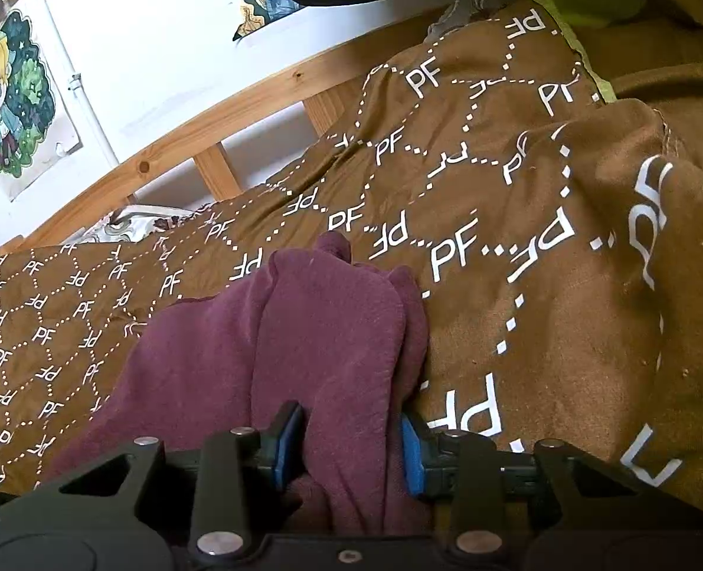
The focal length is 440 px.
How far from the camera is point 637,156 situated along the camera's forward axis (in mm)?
109

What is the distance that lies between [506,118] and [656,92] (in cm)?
11.1

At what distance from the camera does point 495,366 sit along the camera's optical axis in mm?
145

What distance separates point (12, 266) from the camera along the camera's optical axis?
0.565 m

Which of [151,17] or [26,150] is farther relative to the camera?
[26,150]

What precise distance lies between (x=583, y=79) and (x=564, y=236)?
0.152 m

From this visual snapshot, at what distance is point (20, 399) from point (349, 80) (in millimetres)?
600

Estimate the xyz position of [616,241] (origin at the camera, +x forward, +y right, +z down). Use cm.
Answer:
(11.8, 8.2, -1.5)

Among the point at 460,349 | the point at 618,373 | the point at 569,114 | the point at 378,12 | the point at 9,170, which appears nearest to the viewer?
the point at 618,373

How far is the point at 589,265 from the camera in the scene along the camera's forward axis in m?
0.129

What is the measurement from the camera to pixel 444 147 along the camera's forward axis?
31.5 cm

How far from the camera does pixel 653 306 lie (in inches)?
3.63

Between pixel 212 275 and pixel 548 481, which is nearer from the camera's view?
pixel 548 481

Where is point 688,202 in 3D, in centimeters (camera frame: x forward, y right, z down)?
(7.6, 7.5, -2.0)

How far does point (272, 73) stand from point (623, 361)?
2.205 feet

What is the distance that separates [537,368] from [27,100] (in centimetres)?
96.4

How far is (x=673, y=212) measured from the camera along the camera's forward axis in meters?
0.082

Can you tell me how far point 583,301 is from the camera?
12.4 cm

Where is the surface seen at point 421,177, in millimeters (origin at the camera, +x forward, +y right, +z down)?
(314, 51, -80)

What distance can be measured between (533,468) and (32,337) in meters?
0.625

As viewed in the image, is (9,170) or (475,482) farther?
(9,170)

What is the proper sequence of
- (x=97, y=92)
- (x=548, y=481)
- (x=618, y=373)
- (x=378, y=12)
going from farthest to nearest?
1. (x=97, y=92)
2. (x=378, y=12)
3. (x=618, y=373)
4. (x=548, y=481)

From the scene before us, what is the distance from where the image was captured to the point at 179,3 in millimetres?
578
